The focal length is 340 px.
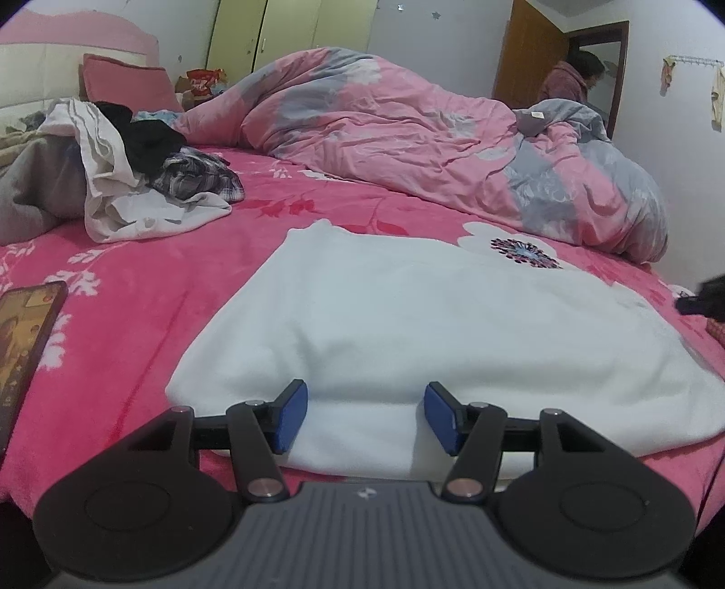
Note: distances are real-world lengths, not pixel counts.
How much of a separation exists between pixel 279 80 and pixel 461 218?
690 mm

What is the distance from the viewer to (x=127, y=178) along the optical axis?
284 mm

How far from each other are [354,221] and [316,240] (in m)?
0.174

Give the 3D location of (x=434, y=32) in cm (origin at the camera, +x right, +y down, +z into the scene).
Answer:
(52.1, -207.7, 185.0)

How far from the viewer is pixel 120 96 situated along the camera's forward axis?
0.759 m

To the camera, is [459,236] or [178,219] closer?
[178,219]

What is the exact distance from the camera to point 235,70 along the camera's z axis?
1.623 meters

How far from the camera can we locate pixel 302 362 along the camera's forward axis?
15.8 centimetres

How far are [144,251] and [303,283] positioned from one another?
0.176 m

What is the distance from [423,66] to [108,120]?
243.0cm

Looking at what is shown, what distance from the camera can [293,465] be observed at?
0.423ft

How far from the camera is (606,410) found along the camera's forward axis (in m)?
0.160

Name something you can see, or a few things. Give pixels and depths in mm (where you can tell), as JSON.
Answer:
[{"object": "rumpled quilt", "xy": [408, 136], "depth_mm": 737}, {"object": "pink flowered bed cover", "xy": [136, 317], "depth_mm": 183}, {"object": "phone", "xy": [23, 345]}, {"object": "white garment", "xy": [408, 326]}]

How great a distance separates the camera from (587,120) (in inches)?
28.57

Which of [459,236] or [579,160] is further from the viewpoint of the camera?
[579,160]

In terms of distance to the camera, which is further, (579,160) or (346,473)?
(579,160)

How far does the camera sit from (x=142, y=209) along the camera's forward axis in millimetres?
315

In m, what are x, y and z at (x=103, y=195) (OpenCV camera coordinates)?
(-0.263, -0.116, 0.251)
